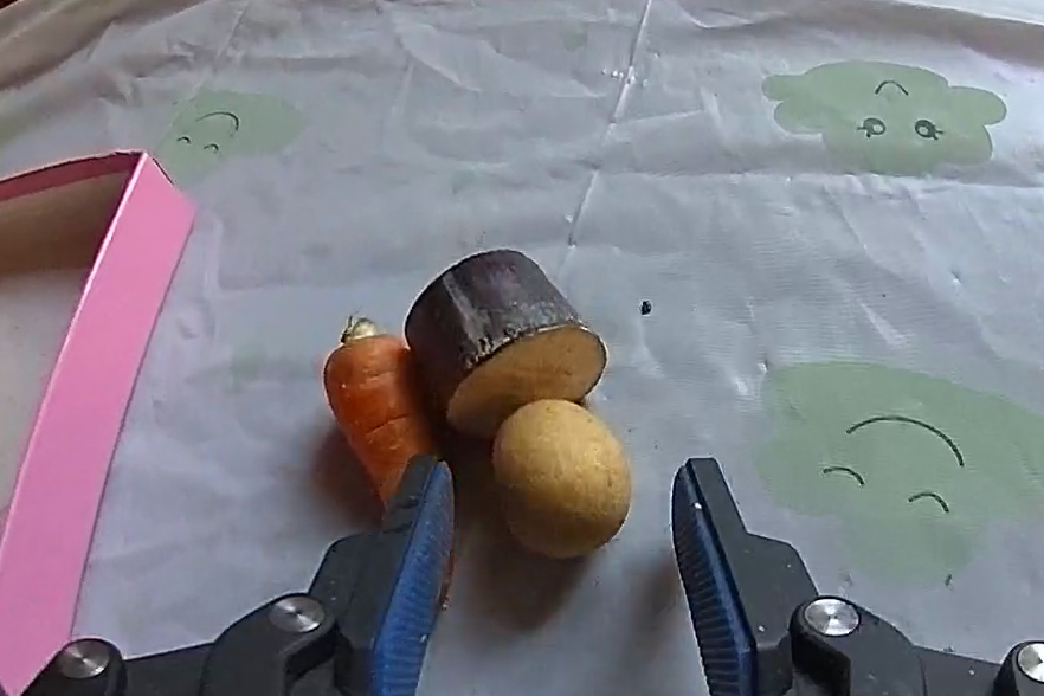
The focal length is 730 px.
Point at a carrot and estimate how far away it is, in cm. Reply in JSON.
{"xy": [371, 380], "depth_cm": 14.0}
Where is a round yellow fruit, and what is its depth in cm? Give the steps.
Location: (561, 471)
Opposite edges: (546, 399), (579, 556)
Size in pixels = √((579 - 546)² + (556 - 399)²) = 160 px
Real size ≈ 2.8 cm
Distance = focal length · real size / size in pixels = 730 · 2.8 / 160 = 12.8 cm
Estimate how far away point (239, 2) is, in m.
0.28
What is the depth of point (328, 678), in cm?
6.9
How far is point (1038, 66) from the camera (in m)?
0.18
